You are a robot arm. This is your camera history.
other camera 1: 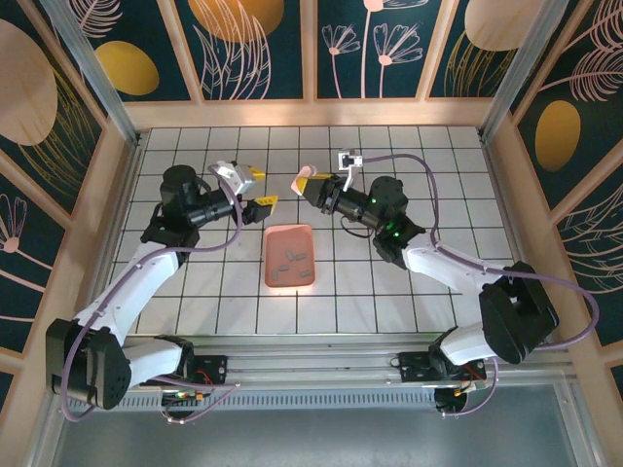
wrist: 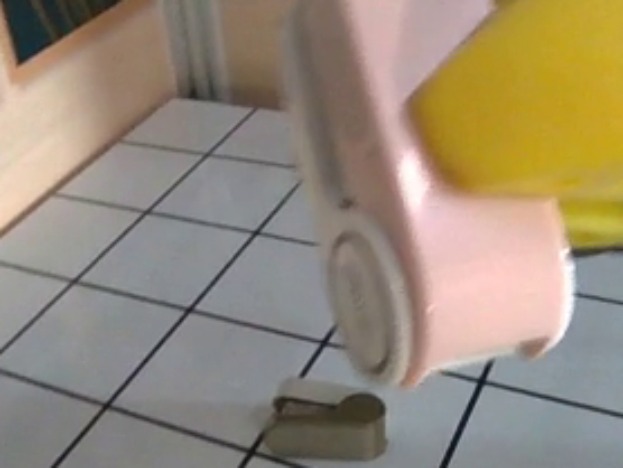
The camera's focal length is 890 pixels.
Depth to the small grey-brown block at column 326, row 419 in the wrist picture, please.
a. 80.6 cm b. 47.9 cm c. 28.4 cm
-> b. 47.9 cm
